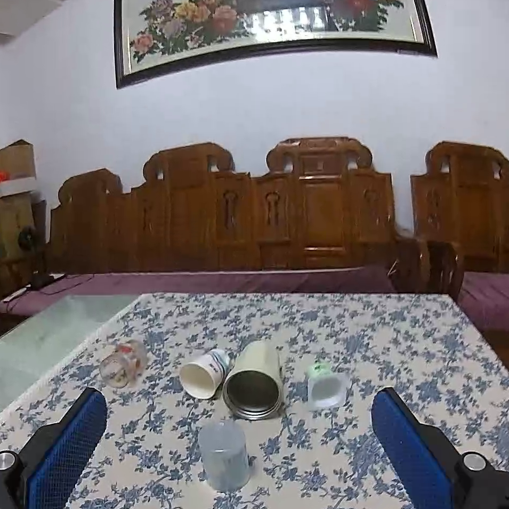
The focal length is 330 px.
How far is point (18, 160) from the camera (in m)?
1.776
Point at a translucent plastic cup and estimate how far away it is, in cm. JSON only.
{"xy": [221, 440], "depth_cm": 35.8}
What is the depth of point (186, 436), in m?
0.470
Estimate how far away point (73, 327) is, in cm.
89.2
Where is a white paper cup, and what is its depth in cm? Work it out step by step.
Location: (201, 375)
Edge pixels: (197, 357), (216, 391)
Span in the image = sqrt((216 - 197)**2 + (391 - 357)**2) = 39 px
Actual span ~ 6.6 cm
Distance = focal length * actual span / span in the image = 330 * 6.6 / 39 = 55.8 cm
